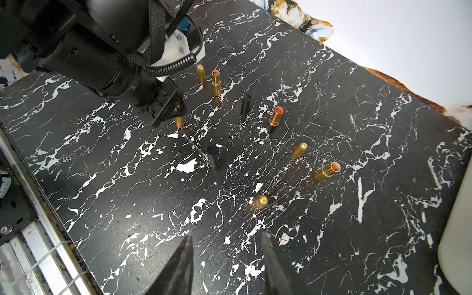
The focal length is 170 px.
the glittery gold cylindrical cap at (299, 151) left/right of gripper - Right.
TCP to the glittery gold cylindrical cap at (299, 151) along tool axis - 8.8 inches.
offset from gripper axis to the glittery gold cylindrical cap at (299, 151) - Right 5.3 inches, down 2.3 inches.
